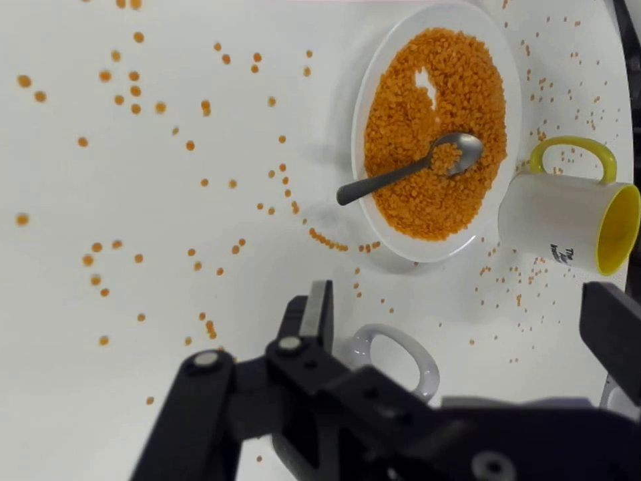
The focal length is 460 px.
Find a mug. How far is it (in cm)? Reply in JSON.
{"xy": [569, 216], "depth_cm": 38.5}
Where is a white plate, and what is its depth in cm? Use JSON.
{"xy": [450, 21], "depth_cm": 32.1}
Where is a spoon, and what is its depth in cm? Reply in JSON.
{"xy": [352, 191], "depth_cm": 27.9}
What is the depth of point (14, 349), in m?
0.208
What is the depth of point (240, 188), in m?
0.261
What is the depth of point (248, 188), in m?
0.264
